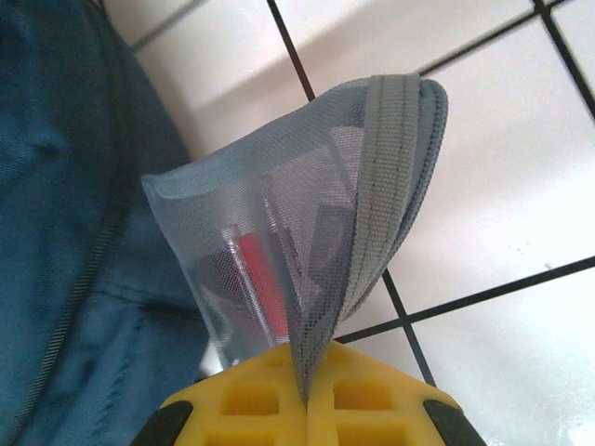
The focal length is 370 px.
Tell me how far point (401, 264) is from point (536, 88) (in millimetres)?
92

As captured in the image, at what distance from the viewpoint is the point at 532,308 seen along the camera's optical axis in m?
0.150

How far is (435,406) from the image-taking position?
0.061 metres

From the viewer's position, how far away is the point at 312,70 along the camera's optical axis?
182 millimetres

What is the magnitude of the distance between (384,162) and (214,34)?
175 millimetres

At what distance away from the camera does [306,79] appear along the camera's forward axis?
18.4cm

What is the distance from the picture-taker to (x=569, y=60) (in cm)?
14.5

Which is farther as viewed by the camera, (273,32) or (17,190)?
(273,32)

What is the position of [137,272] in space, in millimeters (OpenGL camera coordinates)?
(-66, -19, -151)

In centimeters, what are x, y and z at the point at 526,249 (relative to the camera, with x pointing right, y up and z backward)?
(9.5, -0.9, -15.1)

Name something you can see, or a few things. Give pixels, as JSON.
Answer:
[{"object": "red pen", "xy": [261, 280]}]

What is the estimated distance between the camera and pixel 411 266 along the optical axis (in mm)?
167

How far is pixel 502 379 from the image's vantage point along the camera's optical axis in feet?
0.507

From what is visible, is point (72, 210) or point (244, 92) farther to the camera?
point (244, 92)

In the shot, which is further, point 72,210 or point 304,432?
point 72,210

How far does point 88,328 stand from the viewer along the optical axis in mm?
145

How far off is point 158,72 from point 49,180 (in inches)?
4.44
